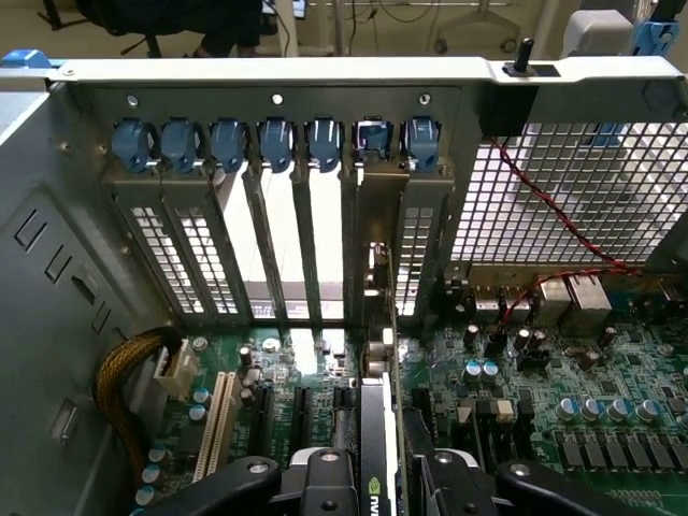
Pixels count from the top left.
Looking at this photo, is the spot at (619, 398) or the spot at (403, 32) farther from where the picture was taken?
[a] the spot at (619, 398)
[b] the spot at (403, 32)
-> [b] the spot at (403, 32)
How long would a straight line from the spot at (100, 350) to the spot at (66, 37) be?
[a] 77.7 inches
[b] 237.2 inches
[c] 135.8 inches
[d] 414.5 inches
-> [c] 135.8 inches
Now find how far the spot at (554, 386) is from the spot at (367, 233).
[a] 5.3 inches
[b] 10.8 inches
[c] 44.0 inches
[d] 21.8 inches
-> [a] 5.3 inches
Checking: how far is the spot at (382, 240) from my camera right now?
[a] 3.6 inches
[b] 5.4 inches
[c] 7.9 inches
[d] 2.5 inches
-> [c] 7.9 inches
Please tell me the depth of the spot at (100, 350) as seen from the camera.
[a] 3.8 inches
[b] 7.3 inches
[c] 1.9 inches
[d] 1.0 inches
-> [b] 7.3 inches
